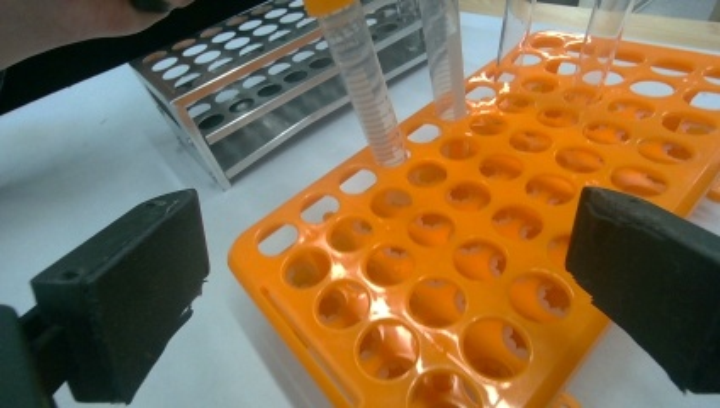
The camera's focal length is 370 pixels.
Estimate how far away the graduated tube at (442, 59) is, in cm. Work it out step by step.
Real span ≈ 1.5 cm
Edges: (429, 61), (461, 57)
Span in the image = √((461 − 429)² + (61 − 57)²) = 32 px
Depth = focal length × real span ÷ span in the image = 370 × 1.5 ÷ 32 = 17.3 cm
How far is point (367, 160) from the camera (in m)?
0.179
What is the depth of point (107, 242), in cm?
6.5
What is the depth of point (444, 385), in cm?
10.7
